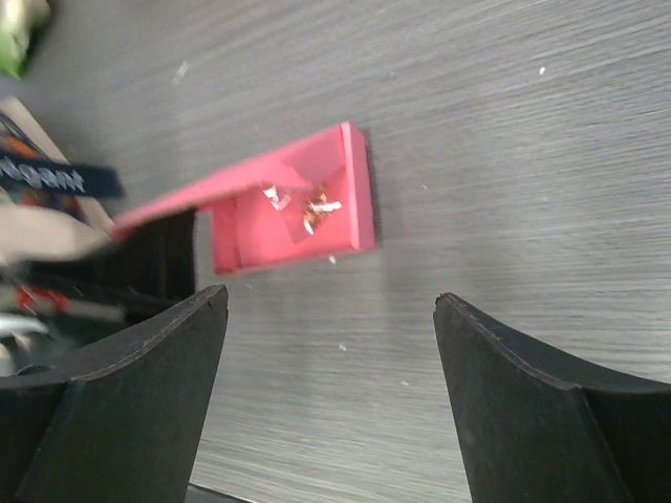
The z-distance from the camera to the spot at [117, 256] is two hundred thirty millimetres.
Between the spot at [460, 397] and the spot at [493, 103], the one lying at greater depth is the spot at [493, 103].
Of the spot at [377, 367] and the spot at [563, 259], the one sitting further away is the spot at [377, 367].
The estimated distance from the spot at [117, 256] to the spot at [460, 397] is one hundred ninety-nine millimetres.
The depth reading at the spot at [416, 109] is two hundred sixty-six millimetres.
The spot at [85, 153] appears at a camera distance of four hundred fifty-five millimetres.
